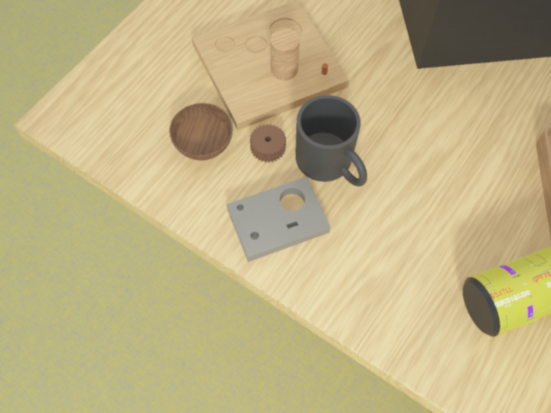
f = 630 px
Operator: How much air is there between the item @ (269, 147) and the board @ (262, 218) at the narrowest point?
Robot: 4.1 cm
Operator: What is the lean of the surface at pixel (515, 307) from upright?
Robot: 59°
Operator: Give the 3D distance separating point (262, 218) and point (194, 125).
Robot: 16.0 cm
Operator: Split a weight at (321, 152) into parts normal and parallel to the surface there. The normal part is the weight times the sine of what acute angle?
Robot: 1°
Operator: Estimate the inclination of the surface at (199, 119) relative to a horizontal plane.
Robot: 1°
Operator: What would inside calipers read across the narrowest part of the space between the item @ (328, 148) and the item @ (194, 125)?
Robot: 7.9 cm
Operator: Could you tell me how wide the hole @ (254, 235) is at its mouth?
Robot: 1.0 cm
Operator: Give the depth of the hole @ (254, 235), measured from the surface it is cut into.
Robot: 0.8 cm
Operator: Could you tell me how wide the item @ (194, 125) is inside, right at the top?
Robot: 7.4 cm
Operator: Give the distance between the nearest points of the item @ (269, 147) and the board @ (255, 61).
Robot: 1.7 cm
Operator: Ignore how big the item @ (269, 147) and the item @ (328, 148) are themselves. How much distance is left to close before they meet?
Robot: 1.3 cm
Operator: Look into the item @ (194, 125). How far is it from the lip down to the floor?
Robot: 1.7 cm
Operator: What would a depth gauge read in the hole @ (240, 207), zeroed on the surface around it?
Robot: 0.7 cm
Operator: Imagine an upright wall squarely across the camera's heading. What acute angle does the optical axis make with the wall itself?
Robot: 26°
